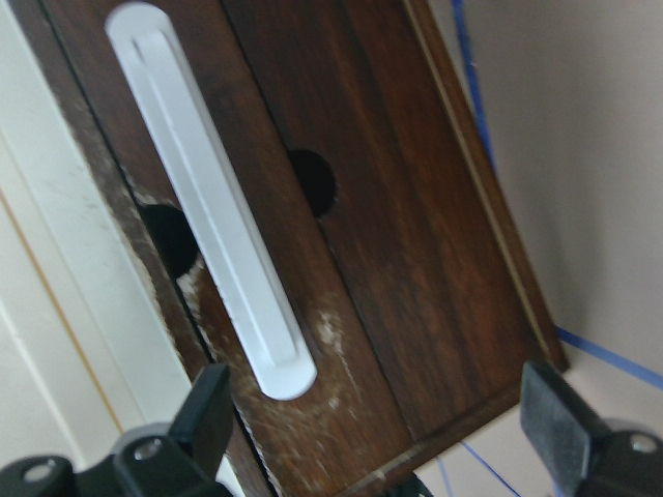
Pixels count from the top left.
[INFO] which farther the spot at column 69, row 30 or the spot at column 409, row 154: The spot at column 409, row 154.
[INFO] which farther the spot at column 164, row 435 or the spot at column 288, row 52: The spot at column 288, row 52.
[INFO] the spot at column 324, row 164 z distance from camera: 26.0 centimetres.
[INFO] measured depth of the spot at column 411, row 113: 27.5 centimetres.
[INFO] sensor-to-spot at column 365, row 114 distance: 26.7 centimetres.
